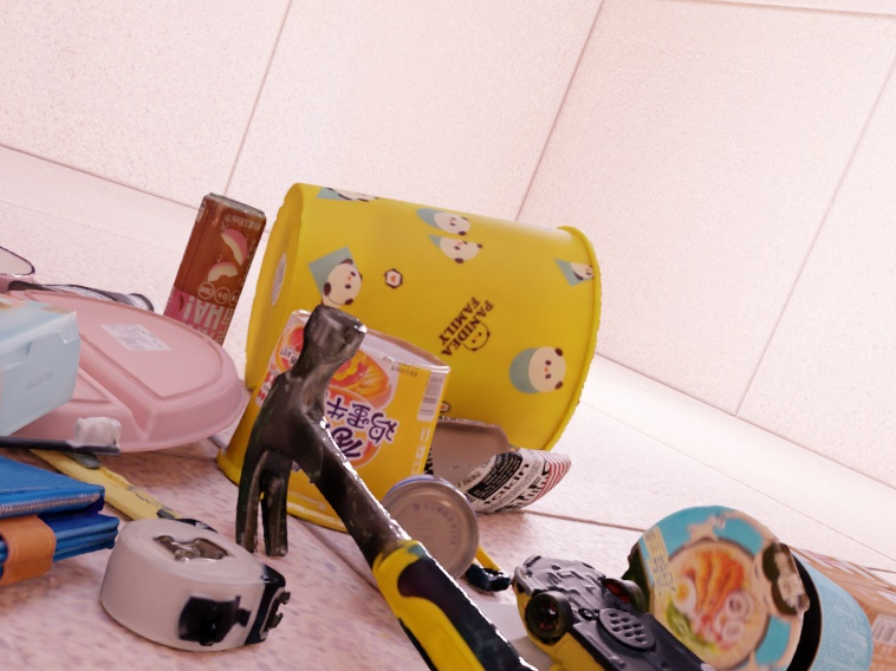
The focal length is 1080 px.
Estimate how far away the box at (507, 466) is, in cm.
82.8
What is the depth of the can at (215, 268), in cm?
92.3
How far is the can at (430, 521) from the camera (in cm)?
58.4
